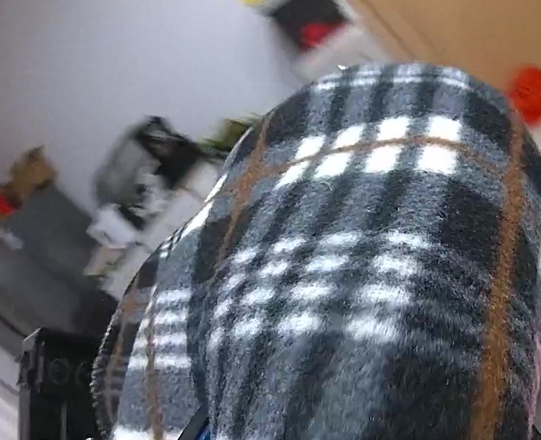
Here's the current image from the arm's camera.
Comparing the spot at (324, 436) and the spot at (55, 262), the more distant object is the spot at (55, 262).
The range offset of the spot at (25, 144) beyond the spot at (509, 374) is 2.1 metres.
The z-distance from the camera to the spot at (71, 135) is 2.1 metres.
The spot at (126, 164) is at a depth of 2.1 metres.
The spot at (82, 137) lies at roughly 2.1 metres from the camera.
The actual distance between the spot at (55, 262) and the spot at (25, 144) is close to 0.8 metres.
